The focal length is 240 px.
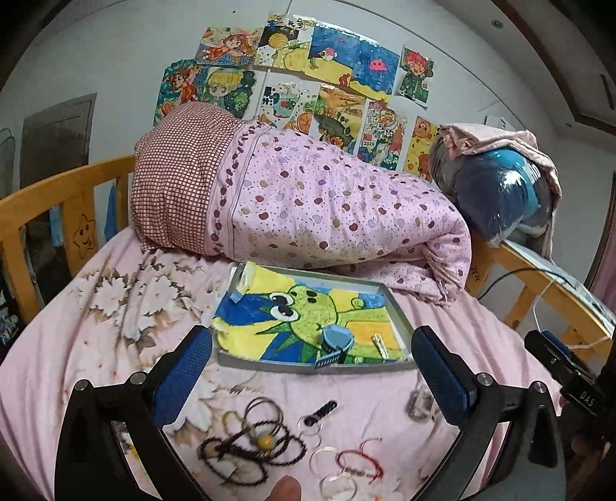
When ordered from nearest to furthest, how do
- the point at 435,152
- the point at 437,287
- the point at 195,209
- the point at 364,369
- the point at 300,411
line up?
the point at 300,411
the point at 364,369
the point at 195,209
the point at 437,287
the point at 435,152

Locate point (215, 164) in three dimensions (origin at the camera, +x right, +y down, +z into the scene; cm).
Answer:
(-20.8, -21.0, 46.3)

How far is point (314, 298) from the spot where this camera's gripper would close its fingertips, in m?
0.38

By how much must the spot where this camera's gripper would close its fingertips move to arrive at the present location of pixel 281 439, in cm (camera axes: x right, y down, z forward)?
(-3.3, 17.7, 8.9)

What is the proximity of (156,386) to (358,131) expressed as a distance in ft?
4.26

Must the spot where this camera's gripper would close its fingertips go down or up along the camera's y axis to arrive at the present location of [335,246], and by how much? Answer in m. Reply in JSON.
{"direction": "up", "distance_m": 0.062}

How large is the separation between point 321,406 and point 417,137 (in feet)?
4.66

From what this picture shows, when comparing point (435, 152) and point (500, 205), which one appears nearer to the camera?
point (500, 205)

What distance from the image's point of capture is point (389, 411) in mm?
282

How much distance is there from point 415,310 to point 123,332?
59.6 centimetres

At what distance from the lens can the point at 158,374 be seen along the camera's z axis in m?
0.06

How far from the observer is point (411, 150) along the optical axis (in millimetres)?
1199

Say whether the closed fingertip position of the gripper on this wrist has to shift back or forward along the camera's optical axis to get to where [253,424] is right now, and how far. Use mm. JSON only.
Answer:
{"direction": "forward", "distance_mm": 102}

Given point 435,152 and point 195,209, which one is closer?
point 195,209

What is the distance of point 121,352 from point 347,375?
0.34 metres

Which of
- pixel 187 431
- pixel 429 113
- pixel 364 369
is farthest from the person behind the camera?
pixel 429 113

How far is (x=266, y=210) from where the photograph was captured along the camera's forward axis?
1.551 ft

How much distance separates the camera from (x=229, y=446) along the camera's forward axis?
0.641 ft

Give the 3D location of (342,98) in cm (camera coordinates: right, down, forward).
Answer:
(16.9, -81.7, 99.5)

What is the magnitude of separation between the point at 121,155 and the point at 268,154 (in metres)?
1.02

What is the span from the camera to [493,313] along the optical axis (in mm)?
525

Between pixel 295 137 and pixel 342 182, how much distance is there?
209 millimetres

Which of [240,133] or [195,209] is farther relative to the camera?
[240,133]

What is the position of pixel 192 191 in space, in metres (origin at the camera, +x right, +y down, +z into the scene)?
(-0.248, -0.145, 0.446)

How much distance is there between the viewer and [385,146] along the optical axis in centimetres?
116.1

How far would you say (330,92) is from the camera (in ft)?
3.18

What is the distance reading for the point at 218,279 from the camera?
18.30 inches
